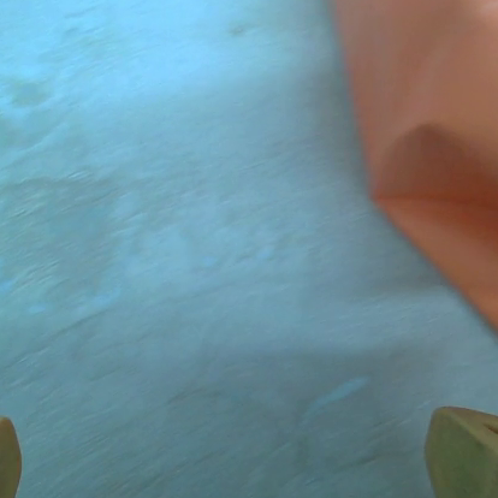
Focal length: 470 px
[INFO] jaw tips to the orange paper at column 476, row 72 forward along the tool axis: 0.3 inches
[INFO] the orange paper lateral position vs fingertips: Right: 1.6 inches
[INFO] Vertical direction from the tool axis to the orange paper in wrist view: Up
